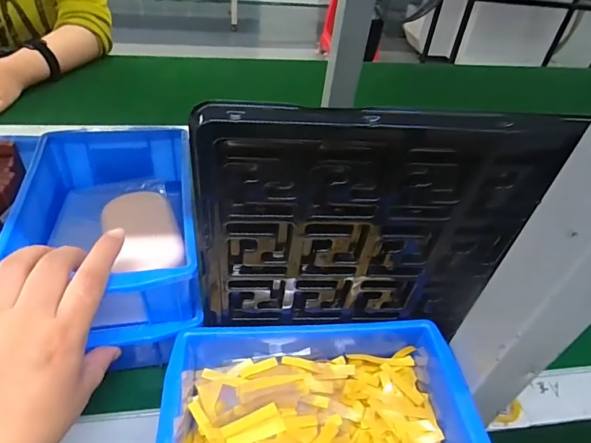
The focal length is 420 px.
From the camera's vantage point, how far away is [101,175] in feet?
1.385

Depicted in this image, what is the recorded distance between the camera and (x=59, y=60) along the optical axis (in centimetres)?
72.2

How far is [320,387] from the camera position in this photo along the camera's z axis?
314 millimetres

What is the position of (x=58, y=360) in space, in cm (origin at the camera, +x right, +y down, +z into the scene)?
(-13.1, 7.7, 22.5)

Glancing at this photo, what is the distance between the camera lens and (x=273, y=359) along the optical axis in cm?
32.2

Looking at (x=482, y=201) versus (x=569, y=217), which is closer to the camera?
(x=569, y=217)

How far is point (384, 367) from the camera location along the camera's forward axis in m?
0.331

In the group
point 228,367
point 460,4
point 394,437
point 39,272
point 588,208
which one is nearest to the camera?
point 588,208

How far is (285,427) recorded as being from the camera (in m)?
0.284

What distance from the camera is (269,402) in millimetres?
294

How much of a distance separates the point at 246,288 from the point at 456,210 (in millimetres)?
142

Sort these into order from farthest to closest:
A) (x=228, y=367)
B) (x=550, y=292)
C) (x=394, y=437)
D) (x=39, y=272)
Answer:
(x=228, y=367) > (x=394, y=437) > (x=39, y=272) > (x=550, y=292)

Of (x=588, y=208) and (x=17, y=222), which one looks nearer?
(x=588, y=208)

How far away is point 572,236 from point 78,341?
0.267 meters

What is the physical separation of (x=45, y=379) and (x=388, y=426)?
22.3 cm

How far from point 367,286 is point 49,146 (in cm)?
31.4

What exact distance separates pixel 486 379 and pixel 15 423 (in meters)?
0.273

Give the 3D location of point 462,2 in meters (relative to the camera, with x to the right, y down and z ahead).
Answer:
(0.891, -1.172, 2.255)

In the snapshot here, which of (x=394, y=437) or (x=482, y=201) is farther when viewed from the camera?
(x=394, y=437)

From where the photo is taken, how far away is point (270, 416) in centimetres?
28.7

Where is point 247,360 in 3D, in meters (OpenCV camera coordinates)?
(-0.038, 0.109, 0.324)

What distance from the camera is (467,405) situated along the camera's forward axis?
0.913 ft

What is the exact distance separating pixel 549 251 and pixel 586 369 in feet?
0.814
